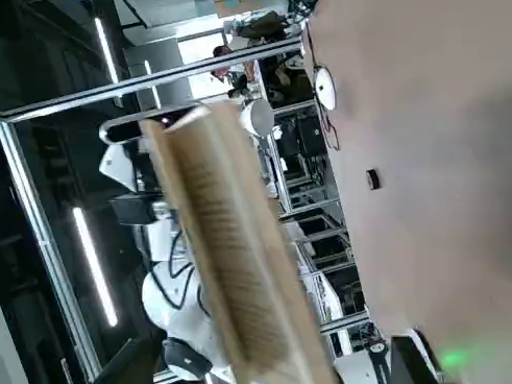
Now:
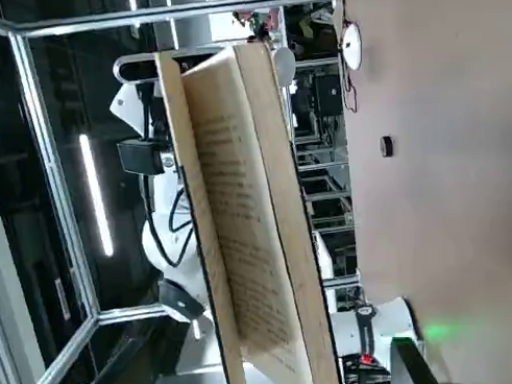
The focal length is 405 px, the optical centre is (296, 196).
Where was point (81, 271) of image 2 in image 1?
[85, 347]
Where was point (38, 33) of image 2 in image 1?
[24, 117]
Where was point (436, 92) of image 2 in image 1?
[409, 121]
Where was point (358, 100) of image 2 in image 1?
[339, 138]
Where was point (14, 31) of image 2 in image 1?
[0, 119]
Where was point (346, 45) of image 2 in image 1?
[319, 88]
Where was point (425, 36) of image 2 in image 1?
[390, 70]
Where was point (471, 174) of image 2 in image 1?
[455, 195]
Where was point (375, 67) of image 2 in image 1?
[350, 104]
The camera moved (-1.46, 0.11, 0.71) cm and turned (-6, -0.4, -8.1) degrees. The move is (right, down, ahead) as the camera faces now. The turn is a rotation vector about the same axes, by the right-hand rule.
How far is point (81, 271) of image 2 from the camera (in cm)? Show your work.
Same point in image 1: (85, 347)
Lens distortion: small
Without the rotation = (85, 347) rotated by (6, 0.4, 8.1) degrees = (79, 270)
Shift in x = 79 - 81 = -2 px, too small to triangulate
Depth by eye ≈ 167.5 cm
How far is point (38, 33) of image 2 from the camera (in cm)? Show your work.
Same point in image 1: (24, 117)
Lens distortion: small
Without the rotation = (24, 117) rotated by (6, 0.4, 8.1) degrees = (37, 34)
Shift in x = 37 - 38 = -1 px, too small to triangulate
Depth by eye ≈ 140.1 cm
